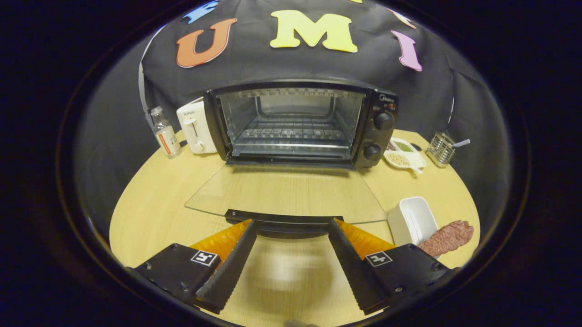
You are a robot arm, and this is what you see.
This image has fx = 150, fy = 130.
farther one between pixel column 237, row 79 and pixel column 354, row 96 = Pixel column 237, row 79.
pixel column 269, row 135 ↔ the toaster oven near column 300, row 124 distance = 4.5 in.
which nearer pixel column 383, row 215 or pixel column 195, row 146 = Pixel column 383, row 215.
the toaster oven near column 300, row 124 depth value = 16.5 in.
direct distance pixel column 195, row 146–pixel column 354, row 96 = 16.4 in.
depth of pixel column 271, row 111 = 18.3 in.
